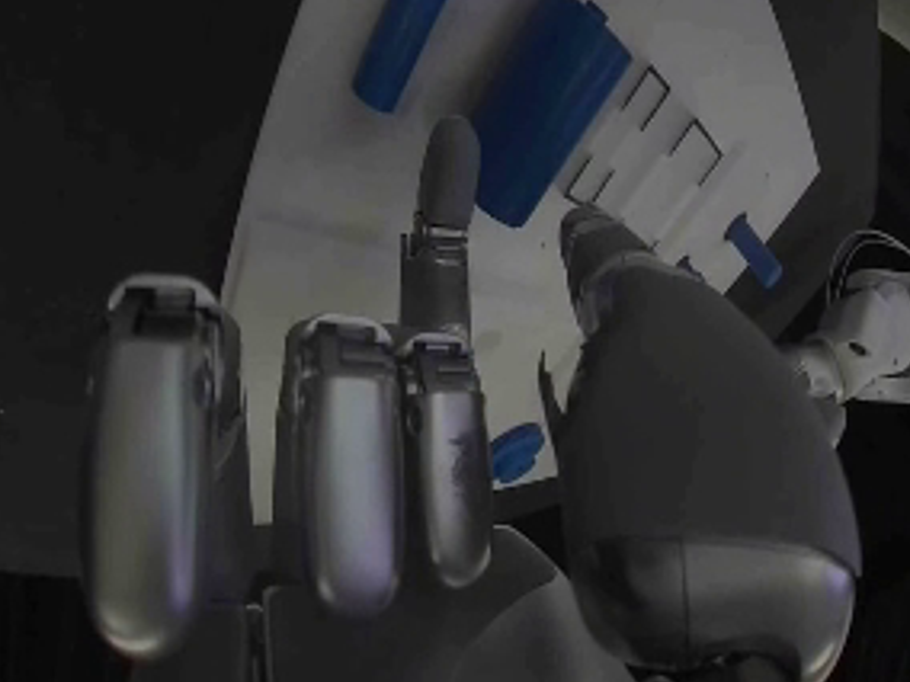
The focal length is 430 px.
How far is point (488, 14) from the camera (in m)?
0.127
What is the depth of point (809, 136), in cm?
26.9
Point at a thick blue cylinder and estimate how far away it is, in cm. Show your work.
Position in the image: (565, 62)
Opposite edges: (494, 83), (583, 134)
Size in pixels = sqrt((583 - 494)^2 + (134 - 83)^2) = 103 px
Physical size: about 3.1 cm
Depth = focal length * physical size / size in pixels = 430 * 3.1 / 103 = 12.9 cm
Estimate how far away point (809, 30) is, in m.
0.199
